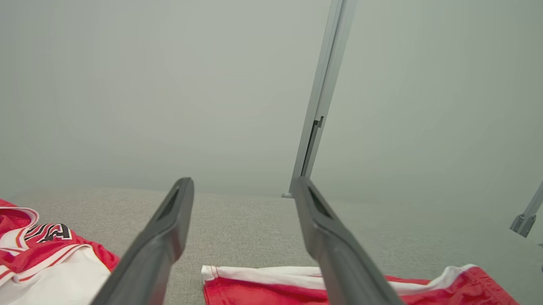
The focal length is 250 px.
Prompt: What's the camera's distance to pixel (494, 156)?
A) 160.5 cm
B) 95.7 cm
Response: B)

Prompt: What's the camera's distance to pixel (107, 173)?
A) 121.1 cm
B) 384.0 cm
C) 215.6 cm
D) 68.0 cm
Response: D)

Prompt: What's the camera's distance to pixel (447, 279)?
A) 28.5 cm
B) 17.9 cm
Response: A)

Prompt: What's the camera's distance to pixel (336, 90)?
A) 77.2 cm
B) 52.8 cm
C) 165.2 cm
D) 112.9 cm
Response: A)

